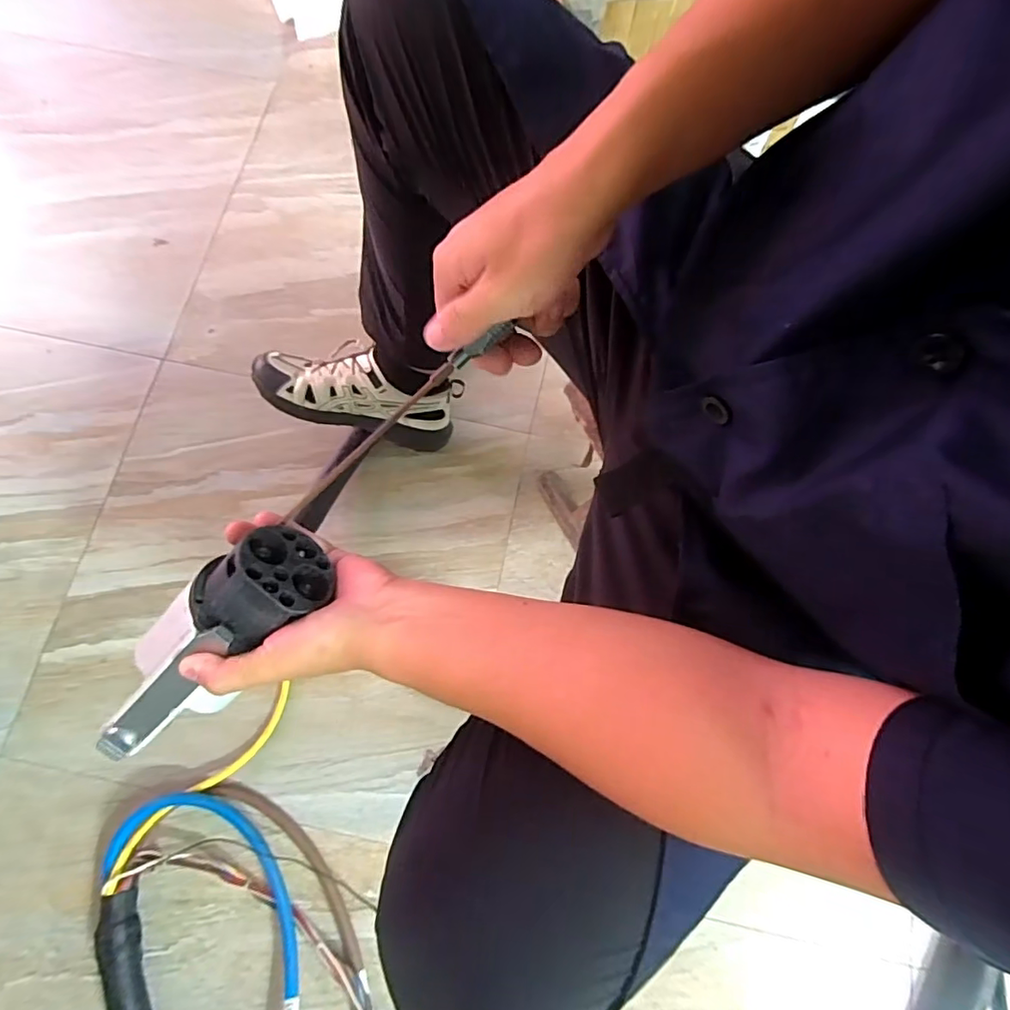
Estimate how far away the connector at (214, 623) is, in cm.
37.3
